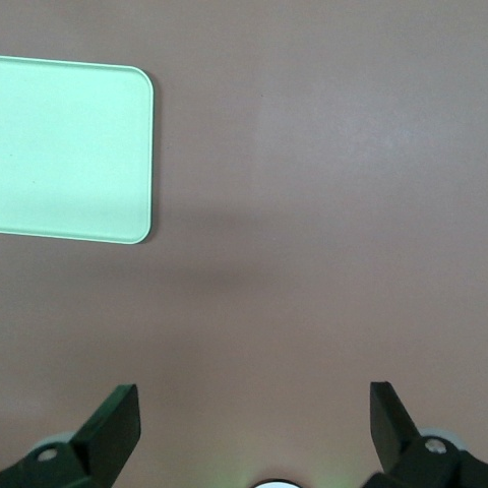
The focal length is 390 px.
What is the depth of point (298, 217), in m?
0.612
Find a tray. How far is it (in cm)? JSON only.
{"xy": [49, 148], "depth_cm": 60.5}
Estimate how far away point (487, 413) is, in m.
0.663
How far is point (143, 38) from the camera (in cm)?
57.1
